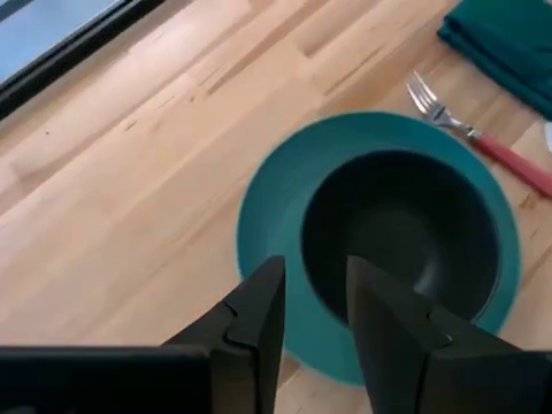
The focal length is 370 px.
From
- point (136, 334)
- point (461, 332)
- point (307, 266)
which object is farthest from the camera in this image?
point (136, 334)

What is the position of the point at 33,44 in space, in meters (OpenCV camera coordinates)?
(-0.999, -0.673, 1.563)

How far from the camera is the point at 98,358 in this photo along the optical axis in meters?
0.035

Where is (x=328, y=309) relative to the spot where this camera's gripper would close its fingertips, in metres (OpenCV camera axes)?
(0.024, 0.054, 0.156)

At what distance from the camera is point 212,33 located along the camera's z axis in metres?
0.442

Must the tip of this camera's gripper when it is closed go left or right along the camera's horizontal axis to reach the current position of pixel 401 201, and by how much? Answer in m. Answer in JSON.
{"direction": "right", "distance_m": 0.099}

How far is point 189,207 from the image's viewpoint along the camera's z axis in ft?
1.251

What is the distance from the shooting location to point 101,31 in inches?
17.12

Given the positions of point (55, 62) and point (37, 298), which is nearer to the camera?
point (37, 298)

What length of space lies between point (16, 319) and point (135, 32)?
33.6 centimetres

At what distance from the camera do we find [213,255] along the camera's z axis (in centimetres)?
36.5

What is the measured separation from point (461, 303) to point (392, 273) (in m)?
0.063

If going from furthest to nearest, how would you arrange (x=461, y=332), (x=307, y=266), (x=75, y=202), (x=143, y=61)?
(x=143, y=61)
(x=75, y=202)
(x=307, y=266)
(x=461, y=332)

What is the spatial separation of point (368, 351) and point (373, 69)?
0.394m

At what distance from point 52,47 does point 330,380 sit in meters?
0.460

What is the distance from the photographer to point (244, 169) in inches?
15.37

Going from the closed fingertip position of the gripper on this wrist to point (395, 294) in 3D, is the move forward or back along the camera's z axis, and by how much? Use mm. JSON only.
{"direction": "back", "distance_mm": 31}

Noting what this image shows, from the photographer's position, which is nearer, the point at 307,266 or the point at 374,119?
the point at 307,266

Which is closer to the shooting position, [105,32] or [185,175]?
[185,175]

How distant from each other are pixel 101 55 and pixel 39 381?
48.3 cm

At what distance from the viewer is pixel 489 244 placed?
10.99 inches

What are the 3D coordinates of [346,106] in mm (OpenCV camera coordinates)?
(78, -110, 406)

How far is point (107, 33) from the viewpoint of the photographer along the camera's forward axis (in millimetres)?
440

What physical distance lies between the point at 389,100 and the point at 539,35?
0.585 feet

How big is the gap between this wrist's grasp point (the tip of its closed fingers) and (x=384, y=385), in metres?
0.038

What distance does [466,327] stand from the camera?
65 mm

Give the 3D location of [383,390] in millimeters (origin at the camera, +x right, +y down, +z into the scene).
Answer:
(22, 38, 76)
